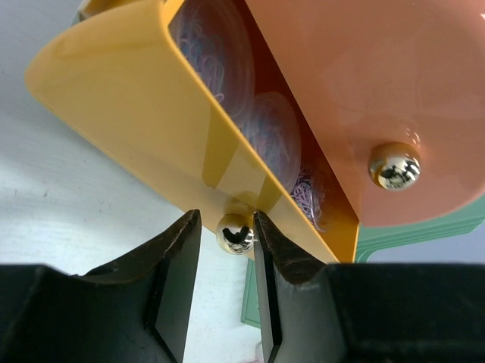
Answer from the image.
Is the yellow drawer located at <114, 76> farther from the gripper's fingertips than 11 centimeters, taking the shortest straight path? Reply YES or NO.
NO

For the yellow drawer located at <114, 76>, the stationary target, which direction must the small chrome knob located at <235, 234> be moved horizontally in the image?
left

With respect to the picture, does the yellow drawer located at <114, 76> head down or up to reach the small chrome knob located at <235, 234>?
down

